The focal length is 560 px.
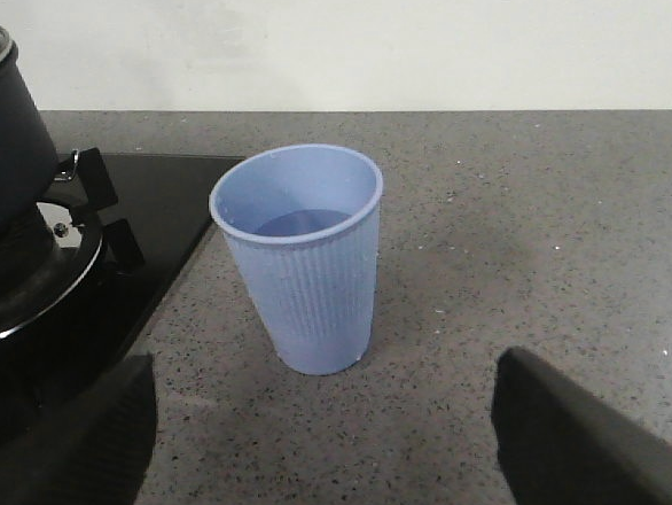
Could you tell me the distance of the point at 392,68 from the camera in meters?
0.527

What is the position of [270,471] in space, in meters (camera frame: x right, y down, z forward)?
(-0.032, 0.104, 0.272)

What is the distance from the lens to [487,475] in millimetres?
260

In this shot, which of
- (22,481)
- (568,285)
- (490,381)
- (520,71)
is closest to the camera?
(22,481)

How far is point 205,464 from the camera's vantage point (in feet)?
0.914

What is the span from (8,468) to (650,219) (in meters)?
0.404

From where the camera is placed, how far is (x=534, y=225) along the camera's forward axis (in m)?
0.392

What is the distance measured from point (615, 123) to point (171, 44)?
418 millimetres

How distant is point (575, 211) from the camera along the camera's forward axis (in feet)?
1.309

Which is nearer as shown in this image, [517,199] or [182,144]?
[517,199]

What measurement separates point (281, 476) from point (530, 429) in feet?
0.646

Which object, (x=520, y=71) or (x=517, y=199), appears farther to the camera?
(x=520, y=71)

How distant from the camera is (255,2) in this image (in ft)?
1.679

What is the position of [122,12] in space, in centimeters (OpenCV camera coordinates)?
(-20.7, -23.3, 54.2)

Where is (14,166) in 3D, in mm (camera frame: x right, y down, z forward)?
(-191, -51, 334)

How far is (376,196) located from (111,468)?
0.181m

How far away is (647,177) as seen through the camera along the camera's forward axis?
0.419 meters

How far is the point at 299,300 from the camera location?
10.27 inches

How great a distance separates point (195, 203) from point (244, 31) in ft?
0.627

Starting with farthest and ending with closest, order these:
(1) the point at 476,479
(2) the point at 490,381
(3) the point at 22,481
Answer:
(2) the point at 490,381 → (1) the point at 476,479 → (3) the point at 22,481

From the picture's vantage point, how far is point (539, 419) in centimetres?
9.4

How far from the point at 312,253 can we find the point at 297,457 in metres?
0.106
